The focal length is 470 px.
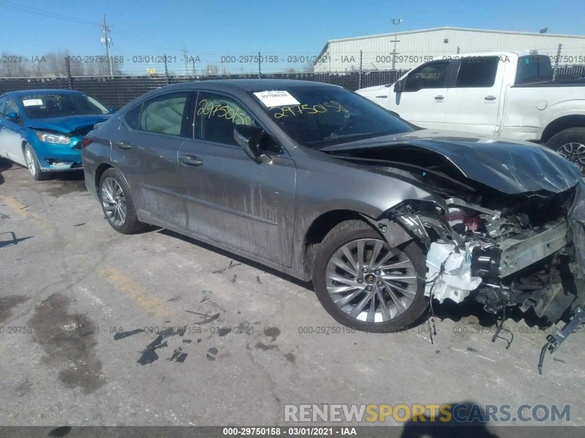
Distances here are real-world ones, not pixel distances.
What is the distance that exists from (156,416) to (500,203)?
256 centimetres

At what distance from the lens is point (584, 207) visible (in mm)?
3277

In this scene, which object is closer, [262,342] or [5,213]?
[262,342]

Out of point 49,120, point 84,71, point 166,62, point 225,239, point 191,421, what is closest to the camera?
point 191,421

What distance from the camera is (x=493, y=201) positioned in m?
3.17

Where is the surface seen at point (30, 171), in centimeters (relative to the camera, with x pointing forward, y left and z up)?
(873, 489, 90)

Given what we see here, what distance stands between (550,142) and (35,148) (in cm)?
864

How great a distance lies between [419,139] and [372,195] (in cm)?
81

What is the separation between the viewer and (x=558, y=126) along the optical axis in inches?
290

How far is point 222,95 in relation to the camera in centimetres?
412

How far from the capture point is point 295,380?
2934mm

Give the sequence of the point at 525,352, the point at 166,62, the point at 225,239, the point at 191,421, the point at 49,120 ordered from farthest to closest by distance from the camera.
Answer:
the point at 166,62 > the point at 49,120 > the point at 225,239 > the point at 525,352 > the point at 191,421

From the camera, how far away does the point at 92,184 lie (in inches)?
223

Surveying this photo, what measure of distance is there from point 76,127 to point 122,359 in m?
6.07

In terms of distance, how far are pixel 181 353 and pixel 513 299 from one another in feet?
7.43

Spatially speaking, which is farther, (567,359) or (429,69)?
(429,69)

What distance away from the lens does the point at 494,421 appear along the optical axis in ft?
8.43

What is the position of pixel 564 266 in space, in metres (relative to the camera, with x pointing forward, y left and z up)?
(3.34, -1.94, -0.34)

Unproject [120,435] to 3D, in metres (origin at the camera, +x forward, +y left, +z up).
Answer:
(2.52, 0.93, -1.17)

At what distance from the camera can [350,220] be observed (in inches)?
132

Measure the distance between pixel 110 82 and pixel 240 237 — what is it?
684 inches

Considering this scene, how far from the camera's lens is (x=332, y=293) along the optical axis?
3.42 meters

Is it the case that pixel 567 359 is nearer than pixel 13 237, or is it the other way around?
pixel 567 359
